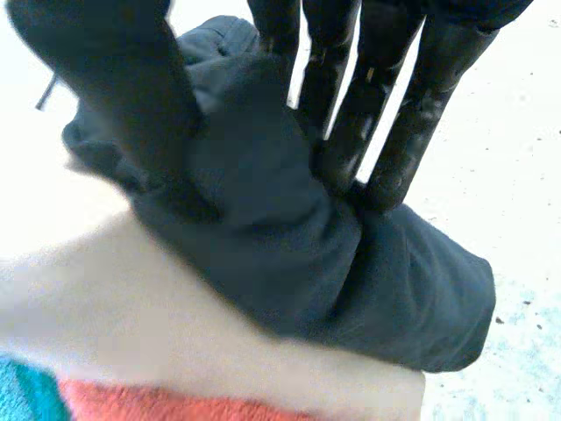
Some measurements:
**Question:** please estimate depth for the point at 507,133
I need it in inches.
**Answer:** 19.0

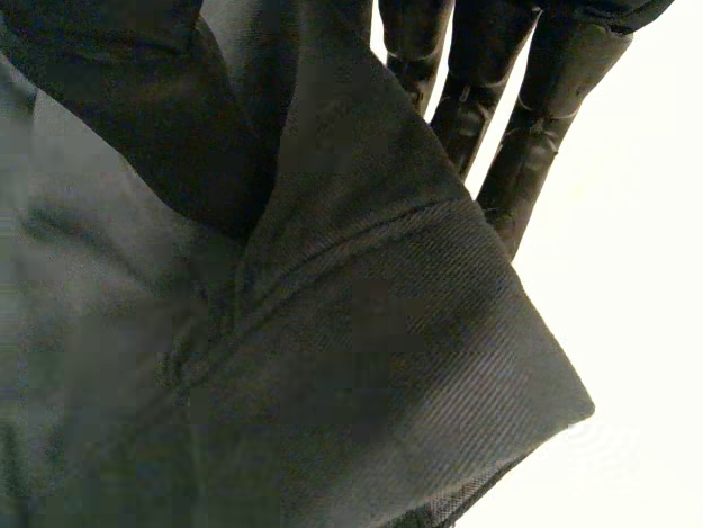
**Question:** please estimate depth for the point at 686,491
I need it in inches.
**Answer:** 20.3

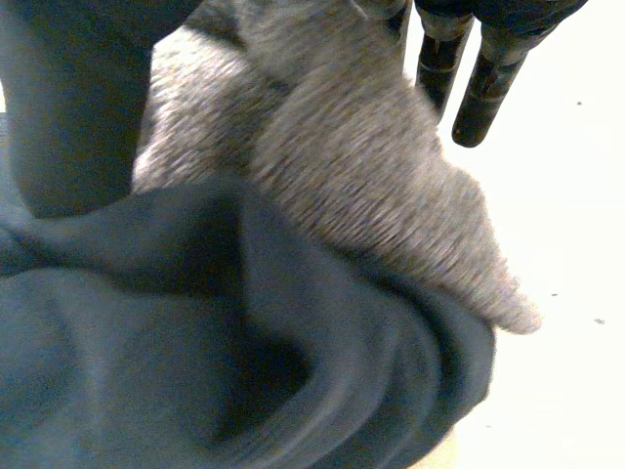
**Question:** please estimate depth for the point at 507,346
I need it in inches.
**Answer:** 18.4

